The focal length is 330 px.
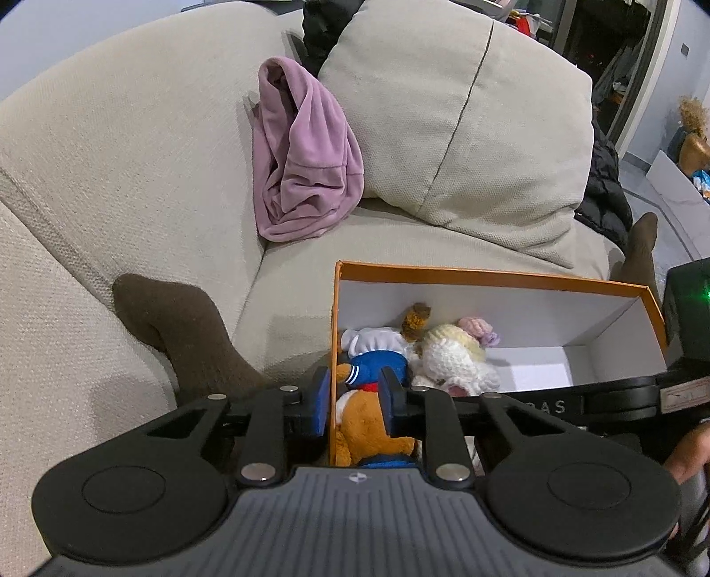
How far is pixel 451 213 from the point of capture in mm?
391

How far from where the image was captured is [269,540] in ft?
0.134

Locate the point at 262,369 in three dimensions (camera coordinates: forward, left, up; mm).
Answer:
(297, 90, -63)

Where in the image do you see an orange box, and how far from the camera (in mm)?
(488, 273), 215 mm

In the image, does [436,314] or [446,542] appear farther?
[436,314]

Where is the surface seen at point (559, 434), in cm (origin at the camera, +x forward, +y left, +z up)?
(6.6, -4.8, -3.2)

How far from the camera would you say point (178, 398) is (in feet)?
0.724

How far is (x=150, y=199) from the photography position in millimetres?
218

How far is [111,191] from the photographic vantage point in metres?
0.183

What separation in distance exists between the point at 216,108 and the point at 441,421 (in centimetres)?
35.8

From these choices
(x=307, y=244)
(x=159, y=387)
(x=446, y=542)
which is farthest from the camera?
(x=307, y=244)

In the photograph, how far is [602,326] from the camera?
28.0 cm

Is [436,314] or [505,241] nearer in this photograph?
[436,314]

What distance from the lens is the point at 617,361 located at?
26.6 centimetres

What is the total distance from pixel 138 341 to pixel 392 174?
12.43 inches

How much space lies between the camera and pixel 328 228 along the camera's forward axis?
0.388 metres

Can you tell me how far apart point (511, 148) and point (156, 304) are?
0.414m

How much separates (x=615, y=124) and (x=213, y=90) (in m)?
2.903
